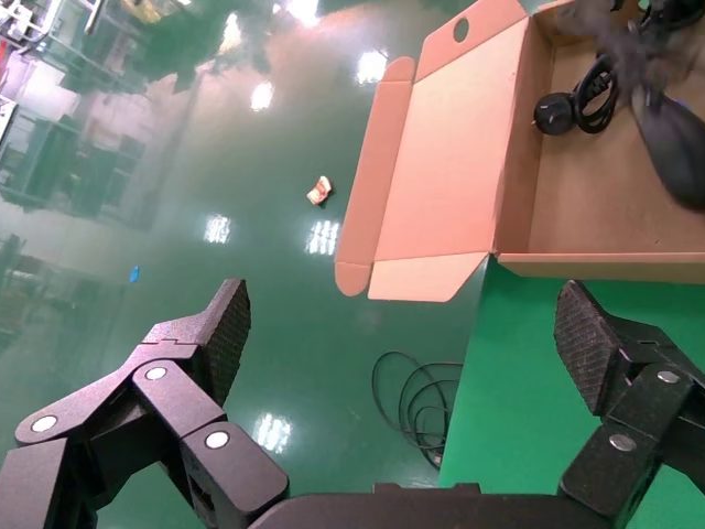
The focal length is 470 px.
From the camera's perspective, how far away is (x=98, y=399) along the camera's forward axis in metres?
0.103

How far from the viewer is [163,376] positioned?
0.352 ft

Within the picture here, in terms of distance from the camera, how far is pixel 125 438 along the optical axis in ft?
0.334

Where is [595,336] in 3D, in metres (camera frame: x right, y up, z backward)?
(0.066, -0.019, -0.126)

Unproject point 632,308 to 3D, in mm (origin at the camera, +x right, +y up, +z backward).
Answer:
(205, -32, -341)

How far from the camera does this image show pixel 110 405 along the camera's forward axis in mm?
104

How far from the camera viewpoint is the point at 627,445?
0.273ft

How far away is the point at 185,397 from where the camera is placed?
0.329 ft

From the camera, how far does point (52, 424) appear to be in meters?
0.096

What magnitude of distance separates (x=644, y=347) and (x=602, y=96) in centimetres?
32.0

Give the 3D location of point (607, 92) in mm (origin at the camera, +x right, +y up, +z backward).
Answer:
(199, 134, -364)

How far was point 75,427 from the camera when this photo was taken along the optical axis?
9.4 centimetres

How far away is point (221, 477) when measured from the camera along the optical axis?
8.1cm
